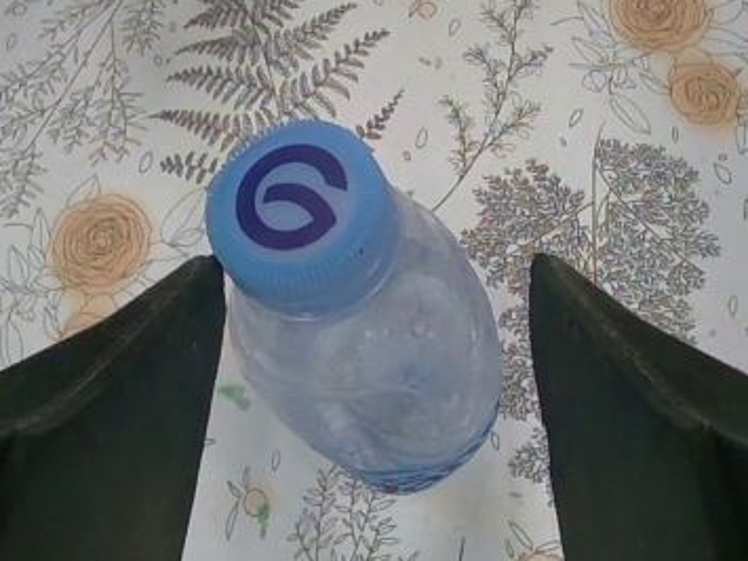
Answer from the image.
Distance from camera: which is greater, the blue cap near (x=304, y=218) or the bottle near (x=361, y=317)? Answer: the bottle
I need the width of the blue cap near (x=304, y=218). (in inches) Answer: ~1.2 inches
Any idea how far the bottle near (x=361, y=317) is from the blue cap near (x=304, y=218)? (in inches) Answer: ~1.2 inches
